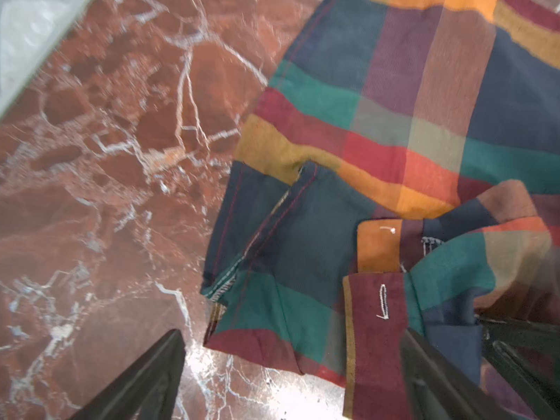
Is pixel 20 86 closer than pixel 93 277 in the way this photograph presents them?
No

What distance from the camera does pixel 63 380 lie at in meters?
0.169

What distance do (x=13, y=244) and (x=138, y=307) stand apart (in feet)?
0.341

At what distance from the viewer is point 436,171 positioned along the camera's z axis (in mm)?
190

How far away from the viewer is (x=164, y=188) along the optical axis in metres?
0.196

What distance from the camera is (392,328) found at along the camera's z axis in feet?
0.471

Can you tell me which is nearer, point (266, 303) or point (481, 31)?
point (266, 303)

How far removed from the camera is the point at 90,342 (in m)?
0.173

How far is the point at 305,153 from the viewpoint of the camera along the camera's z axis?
0.183m

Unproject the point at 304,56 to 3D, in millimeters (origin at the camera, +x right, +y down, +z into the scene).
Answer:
(23, -130, 212)

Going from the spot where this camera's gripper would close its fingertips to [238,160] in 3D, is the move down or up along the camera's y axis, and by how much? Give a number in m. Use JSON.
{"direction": "up", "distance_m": 0.086}

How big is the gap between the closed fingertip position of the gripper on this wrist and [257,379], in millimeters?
101

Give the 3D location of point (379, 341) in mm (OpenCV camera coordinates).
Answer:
(63, 77, 144)

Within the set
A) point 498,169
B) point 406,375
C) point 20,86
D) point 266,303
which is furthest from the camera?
point 20,86

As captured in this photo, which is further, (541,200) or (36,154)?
(36,154)

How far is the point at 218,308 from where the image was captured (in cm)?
17.9

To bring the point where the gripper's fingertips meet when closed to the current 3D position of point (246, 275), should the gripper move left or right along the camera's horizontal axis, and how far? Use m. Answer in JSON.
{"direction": "left", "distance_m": 0.027}

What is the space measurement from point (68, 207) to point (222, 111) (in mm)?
139

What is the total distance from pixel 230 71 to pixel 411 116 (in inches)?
6.70

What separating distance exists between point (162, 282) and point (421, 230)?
0.197 meters

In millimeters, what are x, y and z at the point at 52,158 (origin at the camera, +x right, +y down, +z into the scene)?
(-182, -39, 199)

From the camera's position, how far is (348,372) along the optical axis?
14.7 cm

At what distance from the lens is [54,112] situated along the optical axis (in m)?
0.207

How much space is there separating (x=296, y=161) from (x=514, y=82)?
0.209 m

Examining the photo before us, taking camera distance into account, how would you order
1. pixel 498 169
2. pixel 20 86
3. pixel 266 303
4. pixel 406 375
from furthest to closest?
pixel 20 86, pixel 498 169, pixel 266 303, pixel 406 375

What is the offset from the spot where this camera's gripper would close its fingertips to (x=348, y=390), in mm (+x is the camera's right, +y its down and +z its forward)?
(39, 54, 51)

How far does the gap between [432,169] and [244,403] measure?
0.221 meters
